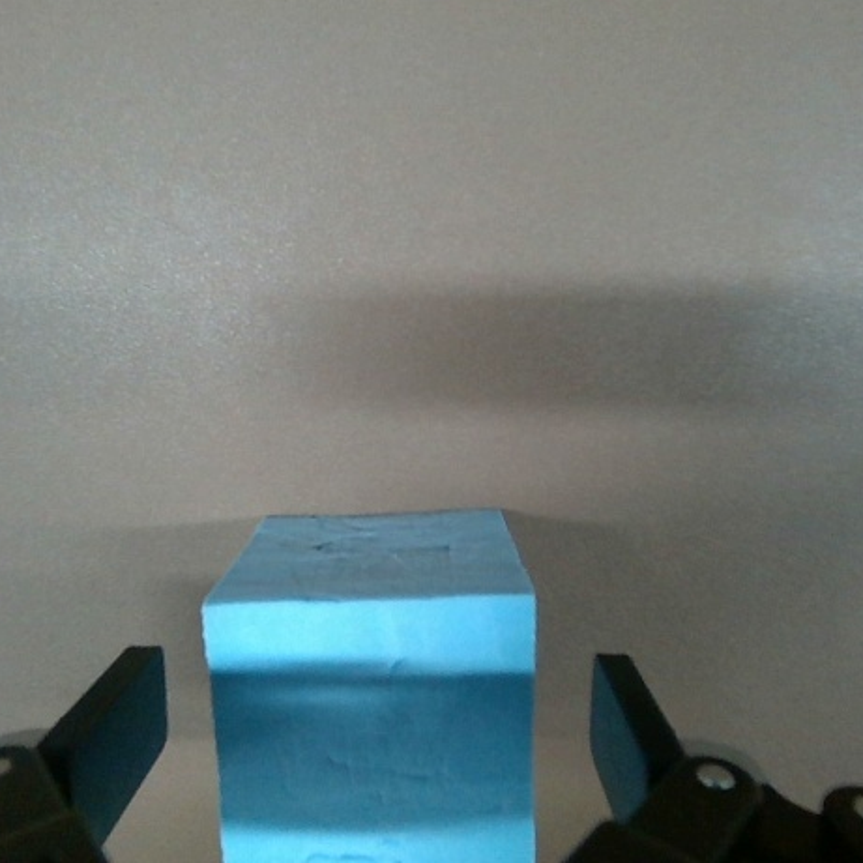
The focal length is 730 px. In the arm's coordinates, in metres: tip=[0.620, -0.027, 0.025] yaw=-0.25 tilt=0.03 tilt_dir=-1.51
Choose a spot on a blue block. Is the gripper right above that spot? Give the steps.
Blue block: pixel (371, 639)
Where the gripper would land: (379, 696)
Gap right in the image: about 0.001 m
Gap up in the image: about 0.026 m
Image right, in the arm's axes = (cos(yaw), sin(yaw)) = (cos(-0.25), sin(-0.25)) = (0.969, -0.247)
Image up, in the arm's axes = (-sin(yaw), cos(yaw)) = (0.247, 0.969)
Move = gap right * image right + gap up * image up = 0.001 * (0.969, -0.247) + 0.026 * (0.247, 0.969) = (0.007, 0.025) m
New position = tip + move = (0.620, -0.027) + (0.007, 0.025) = (0.627, -0.002) m
Length of the move = sqrt(0.007^2 + 0.025^2) = 0.026 m
Lined up (within 0.02 m)? 0.026 >= 0.02, so no
